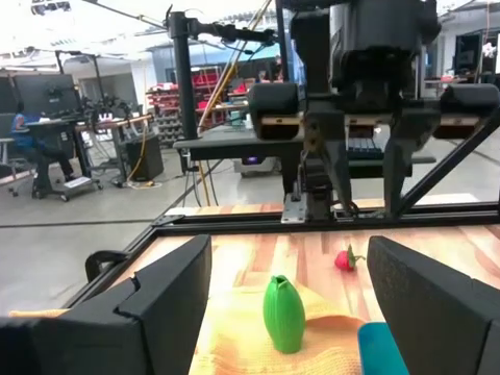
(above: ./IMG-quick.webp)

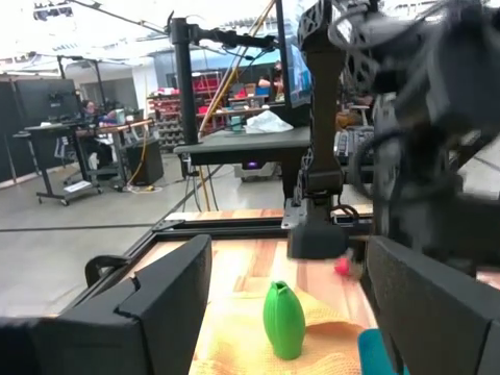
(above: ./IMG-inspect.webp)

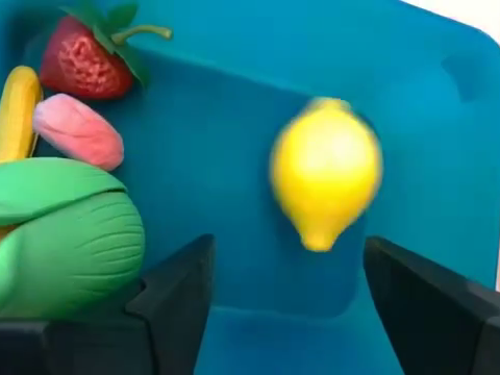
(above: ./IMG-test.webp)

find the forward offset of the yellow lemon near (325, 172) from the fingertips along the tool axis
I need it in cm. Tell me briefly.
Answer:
The yellow lemon near (325, 172): 3 cm.
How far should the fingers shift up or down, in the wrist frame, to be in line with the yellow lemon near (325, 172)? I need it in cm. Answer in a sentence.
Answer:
Nudge it 2 cm up.
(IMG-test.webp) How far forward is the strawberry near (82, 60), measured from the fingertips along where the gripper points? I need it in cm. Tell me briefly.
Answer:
Roughly 3 cm.
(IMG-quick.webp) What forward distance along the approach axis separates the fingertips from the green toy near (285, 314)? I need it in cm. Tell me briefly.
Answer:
22 cm along the approach axis.
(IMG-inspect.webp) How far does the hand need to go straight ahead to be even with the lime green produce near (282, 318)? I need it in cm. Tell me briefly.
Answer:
Roughly 21 cm ahead of the tips.
